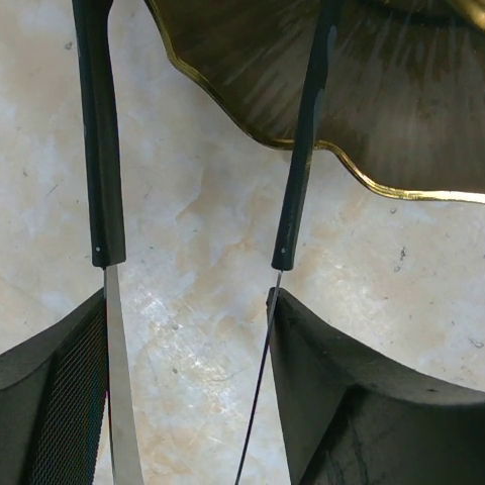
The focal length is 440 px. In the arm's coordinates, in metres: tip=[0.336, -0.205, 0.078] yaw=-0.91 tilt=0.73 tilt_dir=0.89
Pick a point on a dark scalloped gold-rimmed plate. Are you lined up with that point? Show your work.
Dark scalloped gold-rimmed plate: at (444, 91)
Going straight down, the gripper lands at: (216, 263)
Error right in the image ≈ 0.086 m
Error up in the image ≈ 0.074 m
Image right, in the arm's axes = (cos(yaw), sin(yaw)) = (cos(-0.91), sin(-0.91)) = (0.614, -0.790)
Image up, in the arm's axes = (-sin(yaw), cos(yaw)) = (0.790, 0.614)
Move = error right × image right + error up × image up = 0.086 × (0.614, -0.790) + 0.074 × (0.790, 0.614) = (0.111, -0.023) m
Goal = tip + move = (0.336, -0.205) + (0.111, -0.023) = (0.447, -0.228) m
Length of the move = √(0.111² + (-0.023)²) = 0.113 m
Lined up (within 0.02 m)? 0.113 ≥ 0.02, so no
